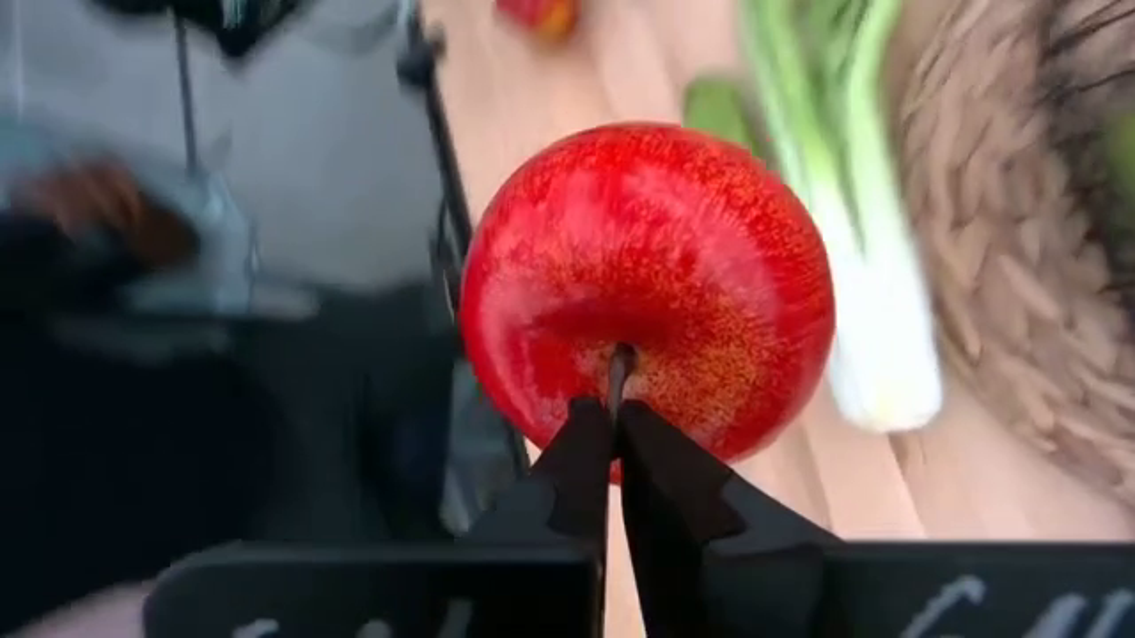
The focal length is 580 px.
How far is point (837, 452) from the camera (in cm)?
32.9
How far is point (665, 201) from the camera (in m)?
0.111
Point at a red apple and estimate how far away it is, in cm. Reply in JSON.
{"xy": [646, 289], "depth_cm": 11.3}
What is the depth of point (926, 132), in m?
0.321
